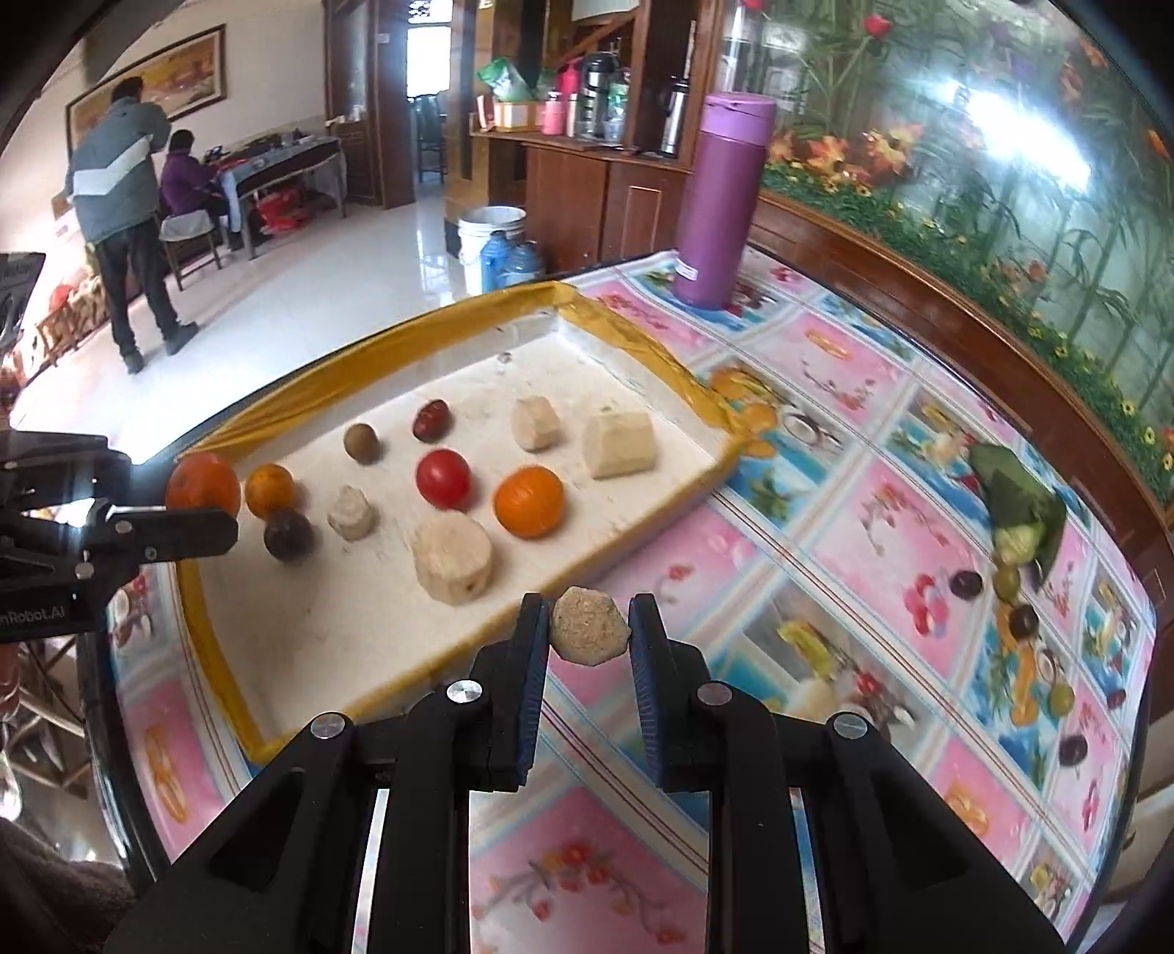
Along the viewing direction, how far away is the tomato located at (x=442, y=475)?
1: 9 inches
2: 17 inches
1

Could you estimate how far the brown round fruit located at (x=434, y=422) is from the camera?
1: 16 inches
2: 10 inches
2

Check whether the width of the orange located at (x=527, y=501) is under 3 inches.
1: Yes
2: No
1

